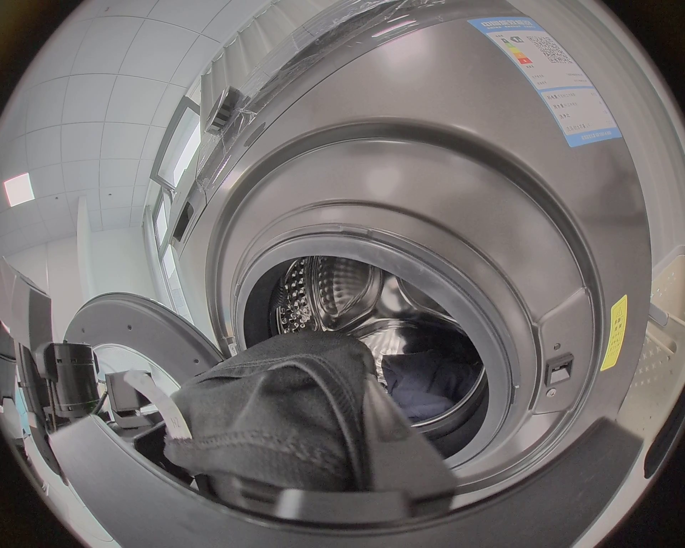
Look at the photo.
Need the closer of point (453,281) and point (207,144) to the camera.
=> point (453,281)
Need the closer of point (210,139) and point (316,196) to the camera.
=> point (316,196)
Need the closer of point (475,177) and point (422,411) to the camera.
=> point (475,177)
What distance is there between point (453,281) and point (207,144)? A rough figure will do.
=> 29 centimetres
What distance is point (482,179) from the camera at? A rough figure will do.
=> 8 centimetres
